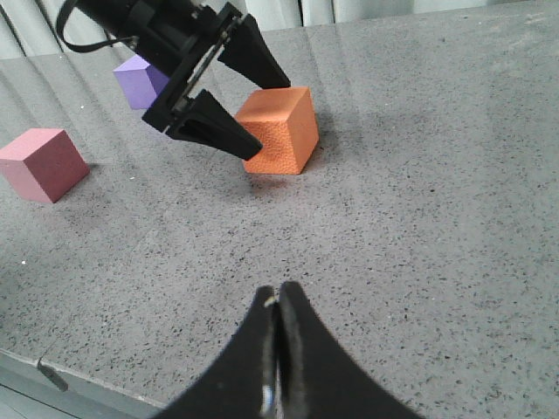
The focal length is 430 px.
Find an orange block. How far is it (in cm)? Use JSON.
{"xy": [278, 115], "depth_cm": 37.6}
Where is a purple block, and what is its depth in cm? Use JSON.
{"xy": [142, 82], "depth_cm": 58.3}
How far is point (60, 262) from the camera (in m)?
0.386
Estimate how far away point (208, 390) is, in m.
0.068
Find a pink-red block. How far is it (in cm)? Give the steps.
Pixel: (41, 163)
Edge pixels: (21, 135), (62, 195)
Size in the image = sqrt((62 - 21)^2 + (195 - 135)^2) = 73 px
Real size: about 7.7 cm
Depth = focal length * real size / size in the image = 430 * 7.7 / 73 = 45.4 cm
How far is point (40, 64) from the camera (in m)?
0.923
